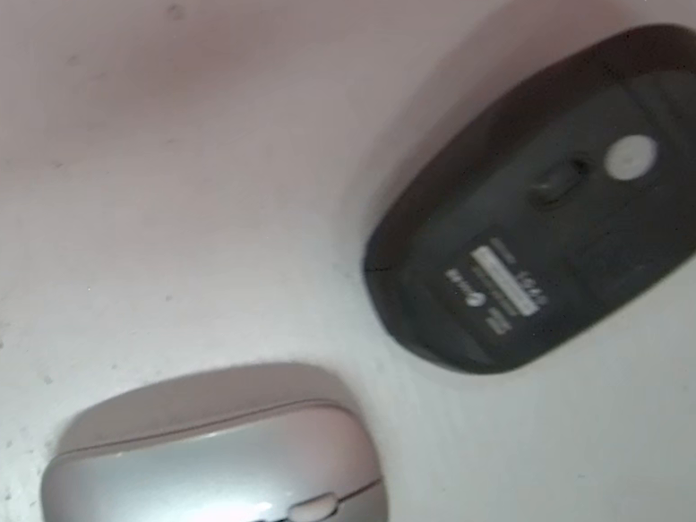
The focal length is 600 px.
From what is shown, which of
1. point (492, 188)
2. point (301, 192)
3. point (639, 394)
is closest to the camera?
point (492, 188)

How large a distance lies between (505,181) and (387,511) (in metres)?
0.103

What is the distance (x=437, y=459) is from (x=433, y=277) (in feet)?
0.227

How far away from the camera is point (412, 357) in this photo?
0.690 feet

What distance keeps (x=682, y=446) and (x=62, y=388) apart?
195 mm

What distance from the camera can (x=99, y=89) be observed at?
0.573ft

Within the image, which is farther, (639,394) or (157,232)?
(639,394)

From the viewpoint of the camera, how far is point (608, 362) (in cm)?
22.1

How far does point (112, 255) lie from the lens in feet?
0.606

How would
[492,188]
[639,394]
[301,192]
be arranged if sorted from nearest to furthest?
[492,188], [301,192], [639,394]

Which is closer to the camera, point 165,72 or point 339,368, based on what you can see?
point 165,72

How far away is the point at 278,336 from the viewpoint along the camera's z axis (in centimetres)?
20.0

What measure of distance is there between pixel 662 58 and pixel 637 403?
0.100 meters

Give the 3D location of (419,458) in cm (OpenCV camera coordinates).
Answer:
(2.0, 6.0, 21.7)

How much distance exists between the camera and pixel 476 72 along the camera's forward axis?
196 mm

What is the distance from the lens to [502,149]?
0.558 ft

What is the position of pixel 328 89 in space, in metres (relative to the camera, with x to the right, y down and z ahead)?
(-0.007, -0.048, 0.189)

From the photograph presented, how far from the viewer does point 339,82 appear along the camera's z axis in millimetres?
189

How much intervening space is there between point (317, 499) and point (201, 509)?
35 millimetres

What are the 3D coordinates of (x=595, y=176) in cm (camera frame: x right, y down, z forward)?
(5.7, -2.0, 17.6)

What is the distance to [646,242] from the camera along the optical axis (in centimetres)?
18.4

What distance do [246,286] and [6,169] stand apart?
87mm

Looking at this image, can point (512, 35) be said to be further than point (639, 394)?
No
